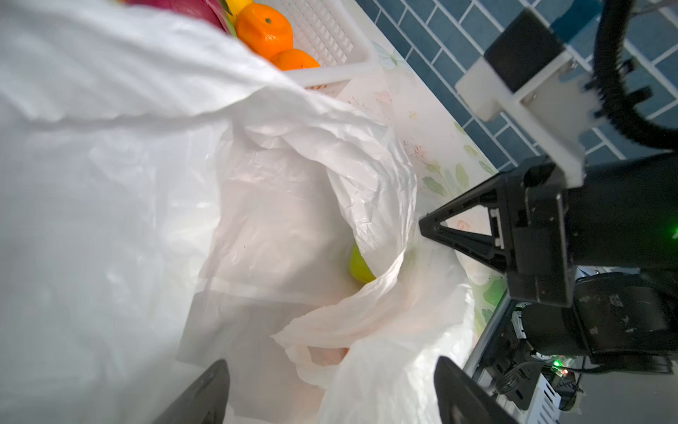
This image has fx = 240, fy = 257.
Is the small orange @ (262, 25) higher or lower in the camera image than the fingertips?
higher
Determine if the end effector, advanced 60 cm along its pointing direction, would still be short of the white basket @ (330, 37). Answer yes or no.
no
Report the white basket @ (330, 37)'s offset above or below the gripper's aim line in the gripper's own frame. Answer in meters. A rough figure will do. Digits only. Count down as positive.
-0.16
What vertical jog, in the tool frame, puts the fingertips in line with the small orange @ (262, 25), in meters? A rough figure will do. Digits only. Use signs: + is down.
-0.17
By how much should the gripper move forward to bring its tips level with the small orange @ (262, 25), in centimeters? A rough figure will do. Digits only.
33
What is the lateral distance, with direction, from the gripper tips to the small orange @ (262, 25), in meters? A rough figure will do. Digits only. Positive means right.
-0.08
